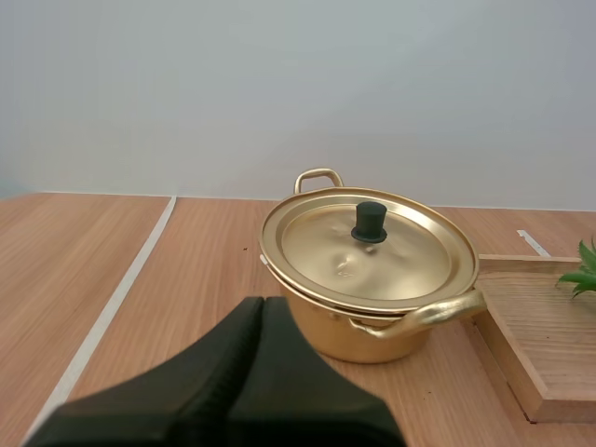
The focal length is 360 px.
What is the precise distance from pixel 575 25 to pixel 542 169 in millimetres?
172

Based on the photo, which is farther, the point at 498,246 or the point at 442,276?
the point at 498,246

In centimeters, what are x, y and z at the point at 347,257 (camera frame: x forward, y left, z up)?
(26.7, -3.2, -2.6)

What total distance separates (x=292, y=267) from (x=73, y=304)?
0.203 m

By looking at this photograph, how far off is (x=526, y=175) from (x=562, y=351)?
281mm

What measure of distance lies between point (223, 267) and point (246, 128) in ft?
0.593

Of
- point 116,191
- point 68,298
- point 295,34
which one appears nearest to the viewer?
point 68,298

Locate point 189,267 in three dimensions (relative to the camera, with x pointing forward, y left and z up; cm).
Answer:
(36.2, 11.5, -4.5)

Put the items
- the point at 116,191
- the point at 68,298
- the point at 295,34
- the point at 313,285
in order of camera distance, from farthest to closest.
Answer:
the point at 116,191
the point at 295,34
the point at 68,298
the point at 313,285

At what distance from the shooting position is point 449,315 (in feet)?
0.649

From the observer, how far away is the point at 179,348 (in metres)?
0.277

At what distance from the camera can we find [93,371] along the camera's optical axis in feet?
0.839

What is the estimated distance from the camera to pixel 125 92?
16.53 inches

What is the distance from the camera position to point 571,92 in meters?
0.431

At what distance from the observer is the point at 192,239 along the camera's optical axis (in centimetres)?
40.6

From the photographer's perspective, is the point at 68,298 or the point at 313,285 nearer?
the point at 313,285

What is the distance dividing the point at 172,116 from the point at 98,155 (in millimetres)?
115

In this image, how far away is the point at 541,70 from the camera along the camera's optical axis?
41.7 cm

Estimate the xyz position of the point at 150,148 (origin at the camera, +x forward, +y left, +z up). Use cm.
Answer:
(45.6, 19.5, 9.4)

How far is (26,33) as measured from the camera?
38.6 centimetres

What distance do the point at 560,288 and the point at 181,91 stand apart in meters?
0.455

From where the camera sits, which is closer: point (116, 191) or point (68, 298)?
point (68, 298)

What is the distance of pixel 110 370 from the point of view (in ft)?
0.841
